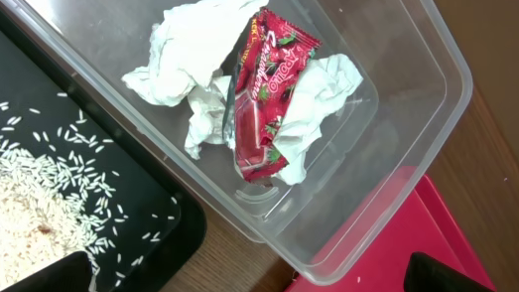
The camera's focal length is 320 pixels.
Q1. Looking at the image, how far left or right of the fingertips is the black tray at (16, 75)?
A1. left: 153 millimetres

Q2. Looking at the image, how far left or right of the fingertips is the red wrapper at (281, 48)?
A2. right: 23 millimetres

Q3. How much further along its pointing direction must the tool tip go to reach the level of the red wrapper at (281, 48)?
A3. 181 millimetres

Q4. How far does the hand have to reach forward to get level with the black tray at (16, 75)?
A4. 139 millimetres

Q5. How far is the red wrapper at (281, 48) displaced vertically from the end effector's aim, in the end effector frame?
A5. up: 38 millimetres

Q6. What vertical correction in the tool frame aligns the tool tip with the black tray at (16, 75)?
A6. up: 27 millimetres

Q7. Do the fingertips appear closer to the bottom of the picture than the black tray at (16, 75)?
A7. yes

